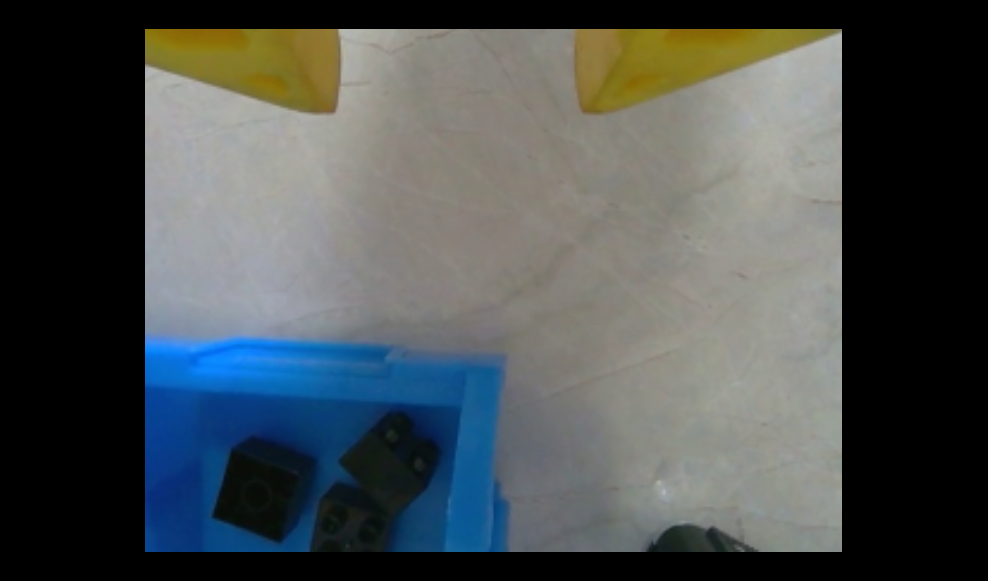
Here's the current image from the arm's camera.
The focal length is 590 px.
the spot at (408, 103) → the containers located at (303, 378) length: 12.5 centimeters
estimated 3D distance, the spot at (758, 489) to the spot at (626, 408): 6.4 centimeters
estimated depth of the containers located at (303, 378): 20.4 centimeters
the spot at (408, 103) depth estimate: 25.1 centimeters
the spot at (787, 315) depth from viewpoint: 24.5 centimeters
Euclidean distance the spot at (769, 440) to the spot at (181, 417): 24.7 centimeters
